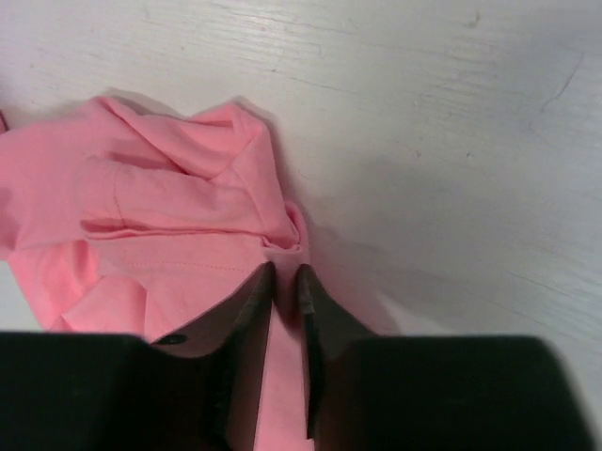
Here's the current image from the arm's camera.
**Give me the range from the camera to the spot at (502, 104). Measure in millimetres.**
114 mm.

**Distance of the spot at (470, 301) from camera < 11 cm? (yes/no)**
No.

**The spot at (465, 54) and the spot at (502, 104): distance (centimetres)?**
2.0 cm.

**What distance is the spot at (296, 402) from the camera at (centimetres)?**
17.5 cm.

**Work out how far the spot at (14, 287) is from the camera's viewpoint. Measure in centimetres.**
35.2 cm.

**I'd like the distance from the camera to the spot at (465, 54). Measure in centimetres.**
11.4 cm.

